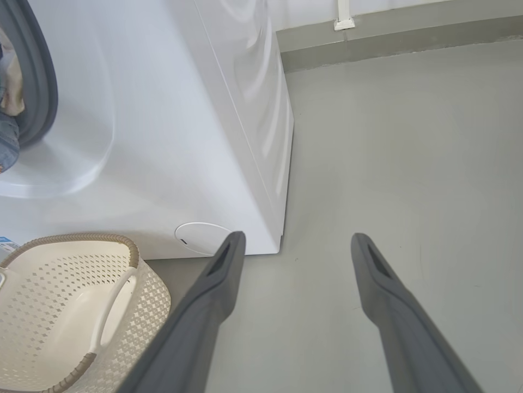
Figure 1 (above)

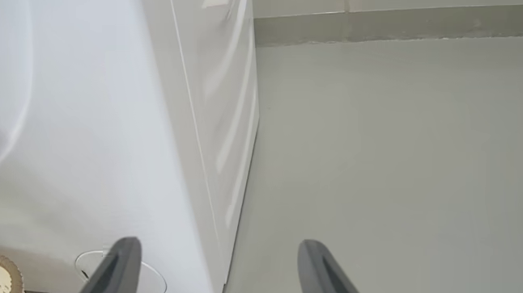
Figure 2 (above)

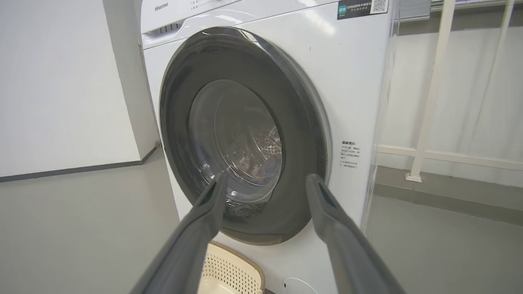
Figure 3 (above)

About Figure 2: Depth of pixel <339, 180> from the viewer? Around 61.2 cm
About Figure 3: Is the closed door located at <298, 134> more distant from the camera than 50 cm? No
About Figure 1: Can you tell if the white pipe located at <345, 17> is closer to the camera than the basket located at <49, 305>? No
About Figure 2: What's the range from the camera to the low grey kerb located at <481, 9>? Around 90.1 cm
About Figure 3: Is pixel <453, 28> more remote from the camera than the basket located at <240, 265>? Yes
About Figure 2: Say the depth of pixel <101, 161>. Around 29.7 cm
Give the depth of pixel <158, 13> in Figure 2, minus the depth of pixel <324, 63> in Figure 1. -59.4 cm
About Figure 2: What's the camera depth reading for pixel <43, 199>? Around 33.3 cm
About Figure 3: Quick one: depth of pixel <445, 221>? Around 79.5 cm
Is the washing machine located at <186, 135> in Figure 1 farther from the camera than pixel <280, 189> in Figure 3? No
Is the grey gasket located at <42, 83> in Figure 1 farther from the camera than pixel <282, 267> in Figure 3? No
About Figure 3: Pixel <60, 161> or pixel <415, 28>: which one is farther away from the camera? Pixel <60, 161>
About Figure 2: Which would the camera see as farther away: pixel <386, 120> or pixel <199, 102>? Pixel <386, 120>
